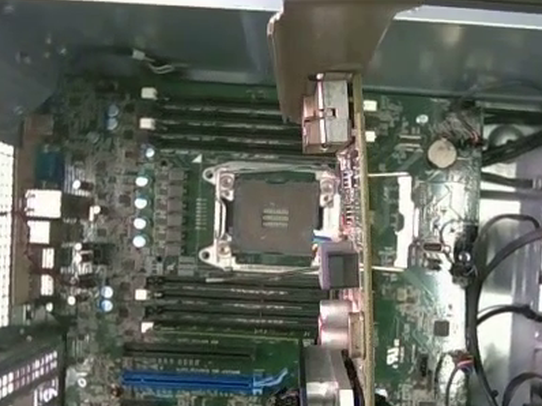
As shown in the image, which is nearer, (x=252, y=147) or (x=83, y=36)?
(x=83, y=36)

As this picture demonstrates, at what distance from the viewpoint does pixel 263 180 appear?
0.374m

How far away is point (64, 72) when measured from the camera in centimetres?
35.1

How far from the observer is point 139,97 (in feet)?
1.255

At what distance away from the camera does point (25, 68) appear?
305 millimetres

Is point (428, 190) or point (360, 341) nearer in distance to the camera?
point (360, 341)

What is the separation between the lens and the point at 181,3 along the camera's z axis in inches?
9.21

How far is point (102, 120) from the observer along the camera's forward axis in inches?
15.11

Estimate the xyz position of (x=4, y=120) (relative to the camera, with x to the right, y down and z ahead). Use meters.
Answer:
(-0.152, -0.047, 0.323)

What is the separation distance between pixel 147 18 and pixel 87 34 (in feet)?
0.184

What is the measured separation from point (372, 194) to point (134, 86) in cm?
18.0

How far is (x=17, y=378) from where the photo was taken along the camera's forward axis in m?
0.311

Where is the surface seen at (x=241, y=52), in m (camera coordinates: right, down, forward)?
(-0.016, -0.085, 0.317)

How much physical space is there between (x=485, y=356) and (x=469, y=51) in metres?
0.220

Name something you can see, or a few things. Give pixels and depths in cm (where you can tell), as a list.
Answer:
- gpu (350, 330): 13.0 cm
- motherboard (418, 233)
- CPU socket (260, 213): 37.3 cm

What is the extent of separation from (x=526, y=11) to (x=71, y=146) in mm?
294

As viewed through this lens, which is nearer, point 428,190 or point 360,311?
point 360,311

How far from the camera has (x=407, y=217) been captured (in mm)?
322
